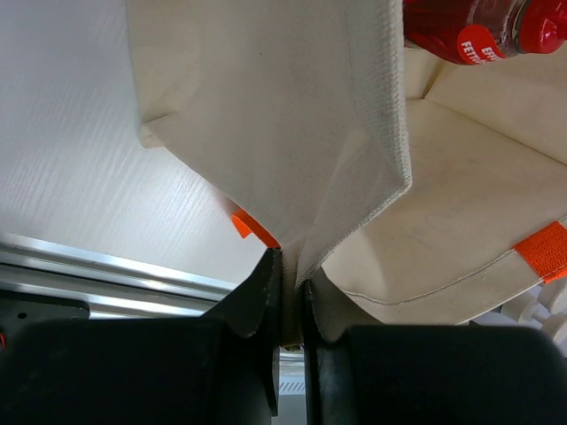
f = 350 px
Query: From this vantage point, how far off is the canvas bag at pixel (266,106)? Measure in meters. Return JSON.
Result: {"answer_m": 0.162}
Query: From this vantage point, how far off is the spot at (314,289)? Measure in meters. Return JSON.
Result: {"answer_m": 0.103}
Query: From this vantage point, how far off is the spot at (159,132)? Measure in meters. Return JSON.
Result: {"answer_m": 0.261}
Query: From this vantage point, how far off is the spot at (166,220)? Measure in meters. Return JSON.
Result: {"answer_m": 0.319}
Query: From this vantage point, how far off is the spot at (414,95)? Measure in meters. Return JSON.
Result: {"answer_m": 0.392}
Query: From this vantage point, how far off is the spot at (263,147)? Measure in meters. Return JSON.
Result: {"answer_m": 0.168}
